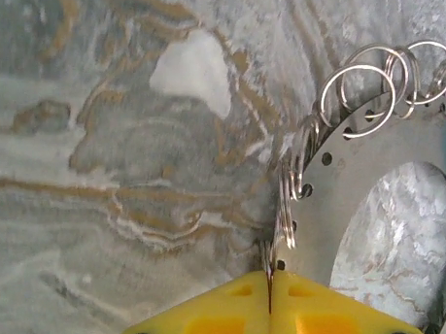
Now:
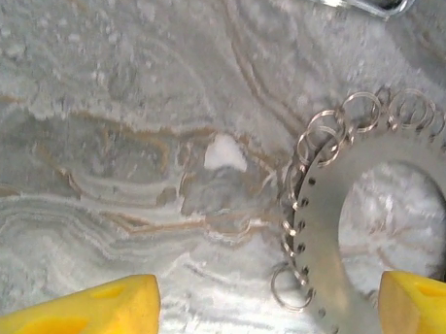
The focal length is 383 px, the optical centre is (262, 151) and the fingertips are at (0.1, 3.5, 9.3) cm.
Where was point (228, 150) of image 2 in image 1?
[207, 67]
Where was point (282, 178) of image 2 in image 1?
[279, 152]
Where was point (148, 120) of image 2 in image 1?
out of view
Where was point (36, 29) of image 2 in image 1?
out of view
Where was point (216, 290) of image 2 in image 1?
out of view
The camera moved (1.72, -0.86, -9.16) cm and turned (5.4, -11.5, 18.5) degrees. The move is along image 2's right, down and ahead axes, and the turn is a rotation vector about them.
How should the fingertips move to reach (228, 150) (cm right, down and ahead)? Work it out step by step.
In image 1: (207, 67)
Lens distortion: small
Corrected for the turn = (207, 67) rotated by (-5.4, 11.5, -18.5) degrees = (266, 114)
Disparity in x = 266 - 228 = 38 px
Pixels from centre = 266 - 262 = 4 px
Depth = (focal length * move right - pixels from centre * move ahead) / disparity = (383 * 1.72 - 4 * (-9.16)) / 38 = (658.76 - (-36.64)) / 38 = 695.4 / 38 = 18.3 cm
Right of the camera = (x - centre x) * depth / focal length = (228 - 262) * 18.3 / 383 = -1.6 cm
Down from the camera = (y - centre y) * depth / focal length = (150 - 151) * 18.3 / 383 = 0.0 cm
Offset = (right, down, depth) - fingertips = (-1.6, 0.0, 18.3) - (0.1, 3.5, 9.3) = (-1.7, -3.5, 9.0) cm
Is that point where the fingertips would close? no
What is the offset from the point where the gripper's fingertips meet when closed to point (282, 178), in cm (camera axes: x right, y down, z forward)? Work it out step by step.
In image 1: (279, 152)
Lens distortion: small
Corrected for the turn = (279, 152) rotated by (-5.4, 11.5, -18.5) degrees = (362, 170)
Disparity in x = 362 - 282 = 80 px
Pixels from centre = 362 - 262 = 100 px
Depth = (focal length * move right - pixels from centre * move ahead) / disparity = (383 * 1.72 - 100 * (-9.16)) / 80 = (658.76 - (-916)) / 80 = 1574.76 / 80 = 19.7 cm
Right of the camera = (x - centre x) * depth / focal length = (282 - 262) * 19.7 / 383 = 1.0 cm
Down from the camera = (y - centre y) * depth / focal length = (178 - 151) * 19.7 / 383 = 1.4 cm
Offset = (right, down, depth) - fingertips = (1.0, 1.4, 19.7) - (0.1, 3.5, 9.3) = (0.9, -2.1, 10.4) cm
Is that point where the fingertips would close? no
